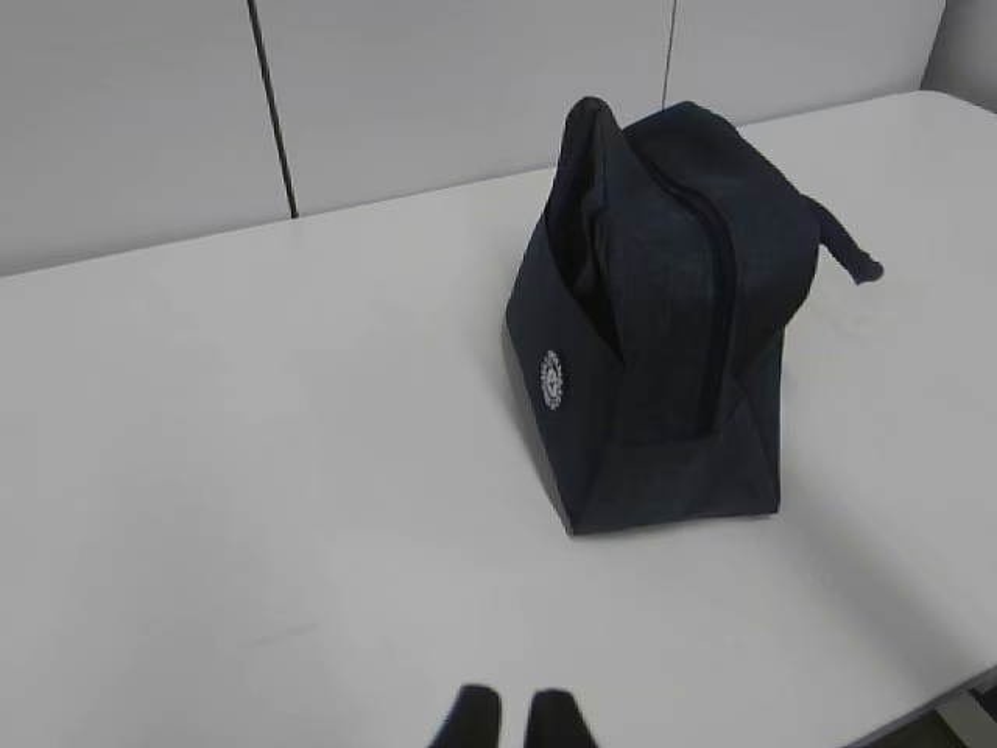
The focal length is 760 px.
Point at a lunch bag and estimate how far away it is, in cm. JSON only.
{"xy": [670, 328], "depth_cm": 33.4}
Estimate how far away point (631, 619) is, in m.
0.366
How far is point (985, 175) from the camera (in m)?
0.641
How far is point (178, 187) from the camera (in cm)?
60.2
